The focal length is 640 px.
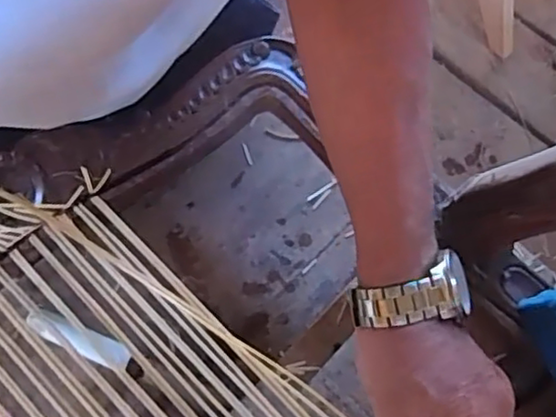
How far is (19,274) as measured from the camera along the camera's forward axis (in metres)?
0.466

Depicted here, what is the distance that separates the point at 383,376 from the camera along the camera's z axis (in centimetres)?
36.6

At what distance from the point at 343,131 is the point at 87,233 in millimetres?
220

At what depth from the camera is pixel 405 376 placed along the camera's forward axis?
35.7 centimetres

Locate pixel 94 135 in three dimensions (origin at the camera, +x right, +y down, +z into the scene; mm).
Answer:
(-141, -56, 497)

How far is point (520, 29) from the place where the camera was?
148.9 cm

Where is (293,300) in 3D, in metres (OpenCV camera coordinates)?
(0.014, 0.083, 0.578)

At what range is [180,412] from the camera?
17.30 inches

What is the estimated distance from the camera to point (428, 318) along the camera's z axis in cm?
36.8

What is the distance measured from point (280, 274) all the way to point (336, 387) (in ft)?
0.455

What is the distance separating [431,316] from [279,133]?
31.1 centimetres

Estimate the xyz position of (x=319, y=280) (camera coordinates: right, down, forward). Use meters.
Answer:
(0.038, 0.066, 0.582)

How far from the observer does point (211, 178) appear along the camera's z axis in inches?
24.20

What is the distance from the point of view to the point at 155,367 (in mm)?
449

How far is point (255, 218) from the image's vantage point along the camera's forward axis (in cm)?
60.1

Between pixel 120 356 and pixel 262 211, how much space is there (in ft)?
0.673

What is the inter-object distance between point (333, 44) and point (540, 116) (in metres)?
1.242
